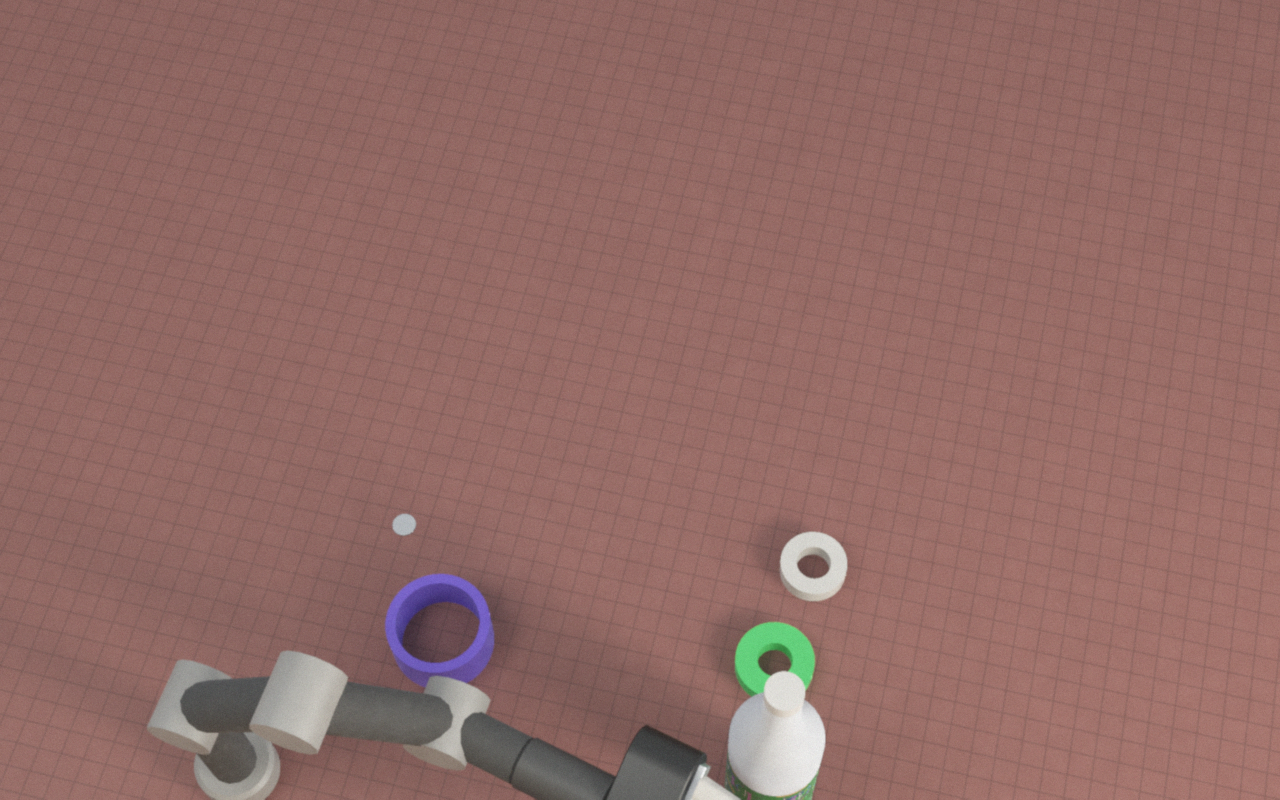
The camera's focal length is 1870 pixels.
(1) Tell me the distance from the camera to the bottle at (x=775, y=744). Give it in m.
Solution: 1.43 meters
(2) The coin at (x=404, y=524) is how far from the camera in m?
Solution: 1.77 meters
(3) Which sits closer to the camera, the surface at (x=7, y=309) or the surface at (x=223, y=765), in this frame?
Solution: the surface at (x=223, y=765)
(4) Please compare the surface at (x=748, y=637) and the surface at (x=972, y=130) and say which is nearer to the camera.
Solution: the surface at (x=748, y=637)
